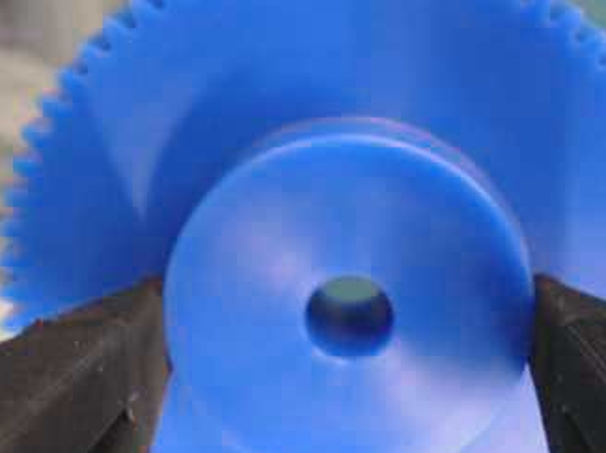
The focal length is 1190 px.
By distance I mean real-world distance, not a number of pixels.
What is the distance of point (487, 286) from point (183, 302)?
1.59 inches

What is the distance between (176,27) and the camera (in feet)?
0.532

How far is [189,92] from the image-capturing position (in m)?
0.165

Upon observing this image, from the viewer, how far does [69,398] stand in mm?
120

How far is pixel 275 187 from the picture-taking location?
0.154 metres

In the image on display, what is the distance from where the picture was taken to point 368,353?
162 millimetres

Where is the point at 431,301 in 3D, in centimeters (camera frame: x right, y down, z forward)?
(1.7, 1.0, 15.8)

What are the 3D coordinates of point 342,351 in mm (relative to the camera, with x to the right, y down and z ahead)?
(5, 17, 163)

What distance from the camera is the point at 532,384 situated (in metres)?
0.167

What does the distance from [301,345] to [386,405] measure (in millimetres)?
15

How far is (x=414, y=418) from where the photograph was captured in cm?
16.3

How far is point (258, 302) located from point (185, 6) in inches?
1.61

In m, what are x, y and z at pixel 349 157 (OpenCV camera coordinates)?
(0.006, -0.009, 0.152)

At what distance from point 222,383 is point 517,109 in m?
0.055

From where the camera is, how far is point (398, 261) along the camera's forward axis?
156 millimetres

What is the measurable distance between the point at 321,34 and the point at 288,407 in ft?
0.168

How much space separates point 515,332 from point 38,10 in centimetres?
14.8

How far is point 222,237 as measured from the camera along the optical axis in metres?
0.156
